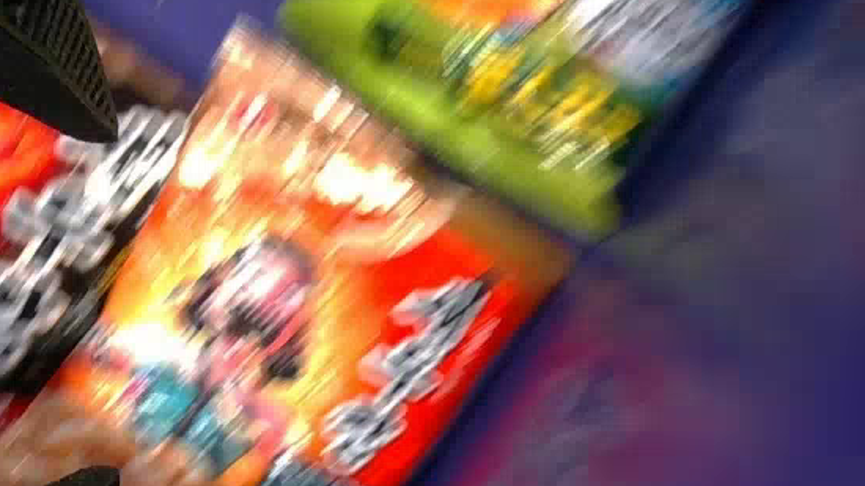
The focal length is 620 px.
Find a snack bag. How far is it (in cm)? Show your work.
Pixel: (315, 298)
Opposite edges: (120, 271), (424, 458)
Span in pixels = √((424 - 120)² + (458 - 271)²) = 357 px
Physical span ≈ 14.9 cm
Depth = focal length × physical span / span in pixels = 620 × 14.9 / 357 = 25.9 cm
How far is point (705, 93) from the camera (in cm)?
25.7
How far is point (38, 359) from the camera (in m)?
0.264
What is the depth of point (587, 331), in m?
0.262
